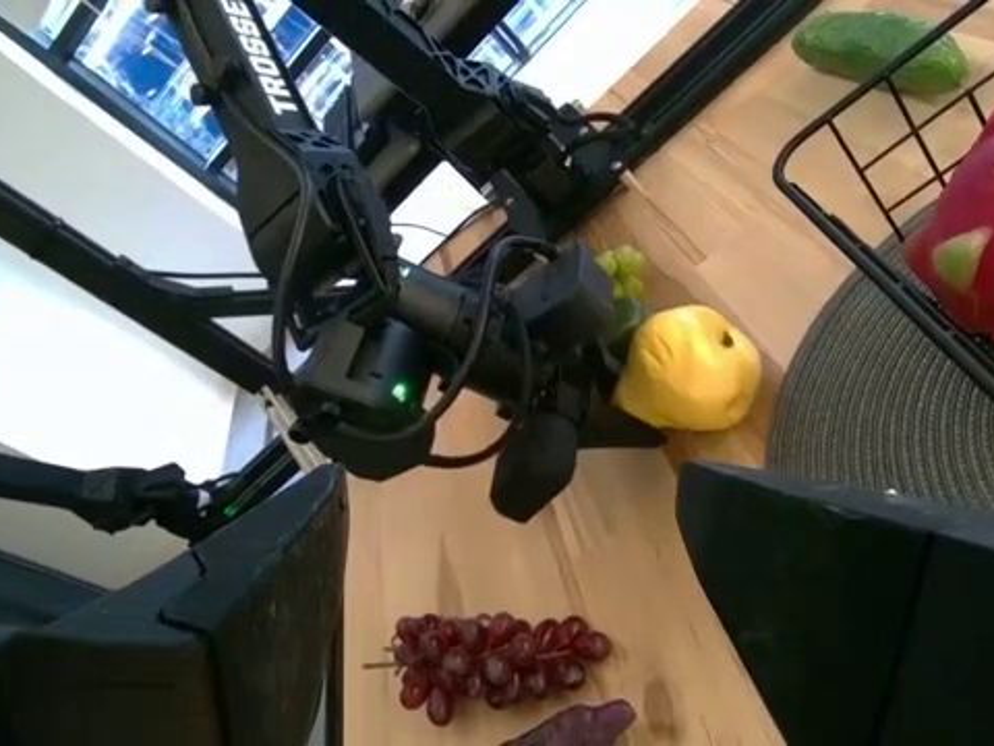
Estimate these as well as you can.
Tool tip moves 50 cm along its heading. Still short of the yellow fruit located at (692, 374) afterwards? Write 1 for yes and 0 for no.
0

Which way should I jog the tool to line it up with the yellow fruit located at (692, 374), left or right?
right

